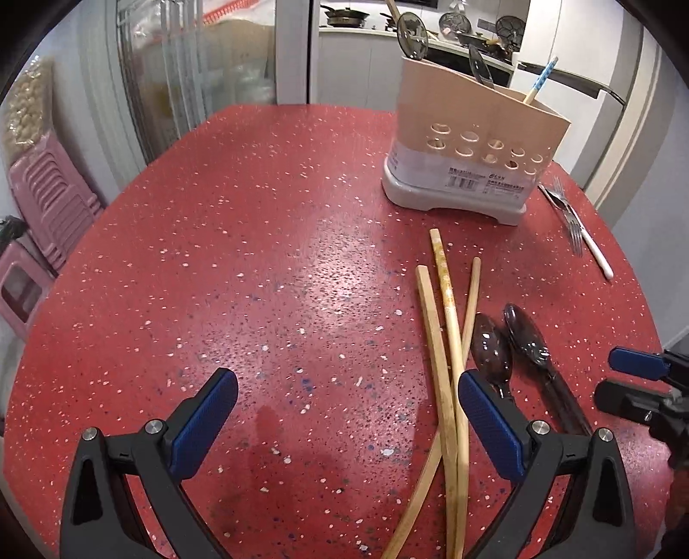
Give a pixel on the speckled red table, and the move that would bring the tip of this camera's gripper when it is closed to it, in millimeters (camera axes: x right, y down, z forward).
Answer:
[267,267], offset (-56, -53, 51)

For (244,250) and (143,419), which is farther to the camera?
(244,250)

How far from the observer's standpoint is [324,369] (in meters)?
0.143

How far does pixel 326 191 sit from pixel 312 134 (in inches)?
6.11

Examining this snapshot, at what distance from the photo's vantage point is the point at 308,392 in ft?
0.442

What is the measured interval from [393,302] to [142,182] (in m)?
0.354

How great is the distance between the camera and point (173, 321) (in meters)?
0.151

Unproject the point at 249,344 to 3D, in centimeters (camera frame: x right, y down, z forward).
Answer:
(-5.8, 3.0, 14.8)

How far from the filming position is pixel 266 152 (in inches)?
11.30

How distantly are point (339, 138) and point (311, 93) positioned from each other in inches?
10.04

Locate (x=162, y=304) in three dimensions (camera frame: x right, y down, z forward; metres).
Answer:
(-0.133, 0.008, 0.157)

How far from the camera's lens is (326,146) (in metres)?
0.299

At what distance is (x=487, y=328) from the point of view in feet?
0.526

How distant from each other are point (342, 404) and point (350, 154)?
27.5cm

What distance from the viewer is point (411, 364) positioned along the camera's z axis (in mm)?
148

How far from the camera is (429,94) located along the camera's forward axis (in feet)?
0.465

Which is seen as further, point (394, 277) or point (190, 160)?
point (190, 160)

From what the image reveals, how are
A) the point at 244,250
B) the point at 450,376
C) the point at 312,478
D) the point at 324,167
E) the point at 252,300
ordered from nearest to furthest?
the point at 312,478, the point at 450,376, the point at 252,300, the point at 244,250, the point at 324,167
